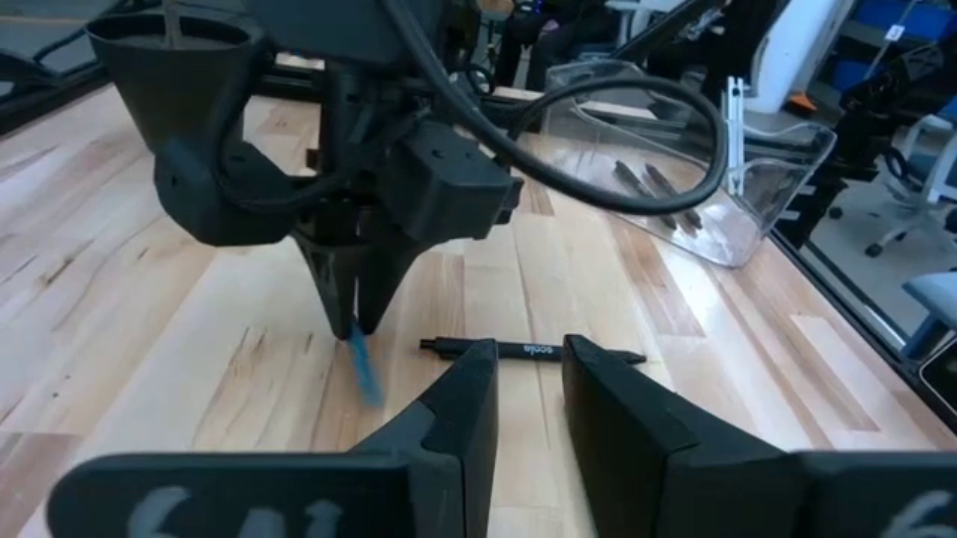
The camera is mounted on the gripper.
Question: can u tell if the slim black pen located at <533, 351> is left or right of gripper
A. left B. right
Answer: B

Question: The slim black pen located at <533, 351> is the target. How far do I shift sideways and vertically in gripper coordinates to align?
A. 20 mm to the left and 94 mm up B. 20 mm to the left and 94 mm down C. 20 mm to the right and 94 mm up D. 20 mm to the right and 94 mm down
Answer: D

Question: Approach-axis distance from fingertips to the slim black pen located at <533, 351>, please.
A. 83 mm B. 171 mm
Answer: B

